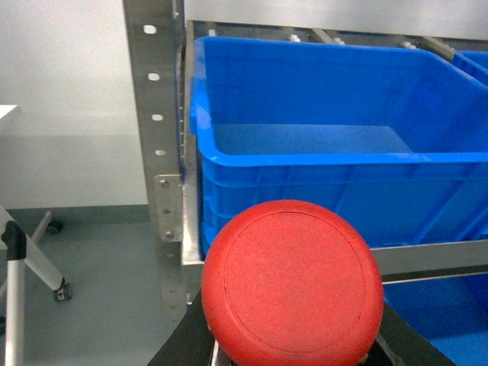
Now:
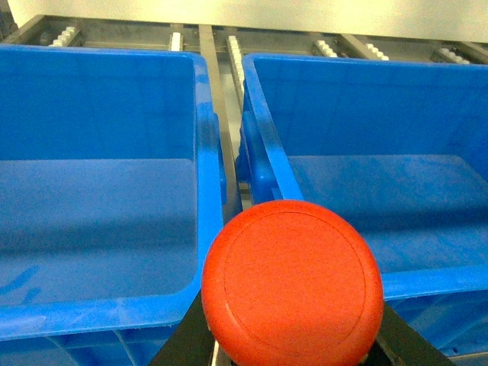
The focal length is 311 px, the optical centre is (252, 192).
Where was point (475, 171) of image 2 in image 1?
[403, 135]
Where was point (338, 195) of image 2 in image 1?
[285, 150]
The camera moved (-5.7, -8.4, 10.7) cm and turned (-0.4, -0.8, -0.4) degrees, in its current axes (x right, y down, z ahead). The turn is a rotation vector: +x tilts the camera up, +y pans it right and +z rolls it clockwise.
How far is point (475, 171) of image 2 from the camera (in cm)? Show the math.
Same point in image 1: (403, 135)
Lens distortion: small
Corrected for the turn = (403, 135) rotated by (0.4, 0.8, 0.4) degrees = (409, 133)
Parallax in x = 409 - 475 = -66 px
Pixels from centre = 409 - 252 = 157 px
Depth = (focal length * move right - pixels from centre * move ahead) / parallax = (311 * (-5.7) - 157 * 10.7) / (-66) = (-1772.7 - 1679.9) / (-66) = -3452.6 / (-66) = 52.3 cm
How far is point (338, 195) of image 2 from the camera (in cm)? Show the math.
Same point in image 1: (285, 150)
Lens distortion: small
Corrected for the turn = (285, 150) rotated by (0.4, 0.8, 0.4) degrees = (290, 148)
Parallax in x = 290 - 338 = -48 px
Pixels from centre = 290 - 252 = 38 px
Depth = (focal length * move right - pixels from centre * move ahead) / parallax = (311 * (-5.7) - 38 * 10.7) / (-48) = (-1772.7 - 406.6) / (-48) = -2179.3 / (-48) = 45.4 cm
